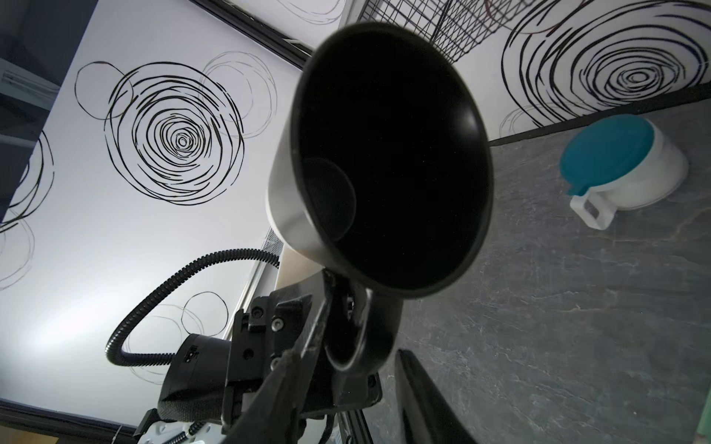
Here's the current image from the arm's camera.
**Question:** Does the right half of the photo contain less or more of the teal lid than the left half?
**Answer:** More.

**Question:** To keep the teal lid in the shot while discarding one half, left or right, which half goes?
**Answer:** Left.

